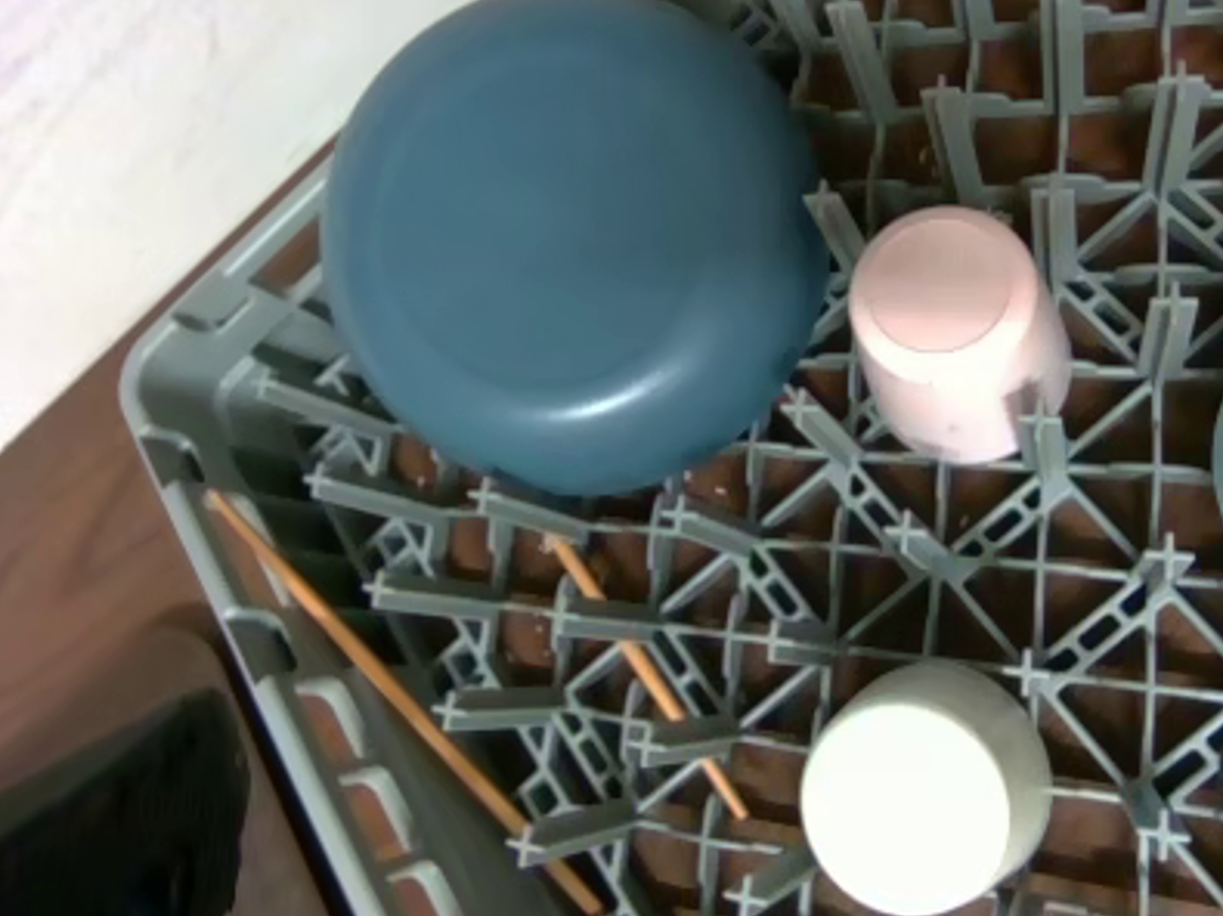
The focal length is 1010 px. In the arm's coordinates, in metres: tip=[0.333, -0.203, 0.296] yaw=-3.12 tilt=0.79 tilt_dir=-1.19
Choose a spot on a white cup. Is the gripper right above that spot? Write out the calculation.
White cup: pixel (921, 793)
Going straight down, the gripper lands at: (964, 734)
Offset right in the image ≈ -0.012 m
Offset up in the image ≈ -0.016 m
Image right, in the arm's axes = (cos(yaw), sin(yaw)) = (cos(-3.12), sin(-3.12)) = (-1.000, -0.022)
Image up, in the arm's axes = (-sin(yaw), cos(yaw)) = (0.022, -1.000)
Move = offset right · image right + offset up · image up = -0.012 · (-1.000, -0.022) + (-0.016) · (0.022, -1.000) = (0.012, 0.016) m
New position = tip + move = (0.333, -0.203) + (0.012, 0.016) = (0.345, -0.187) m
Length of the move = √(0.012² + 0.016²) = 0.02000 m
Lined up (within 0.02 m)? 0.02000 ≥ 0.02, so no
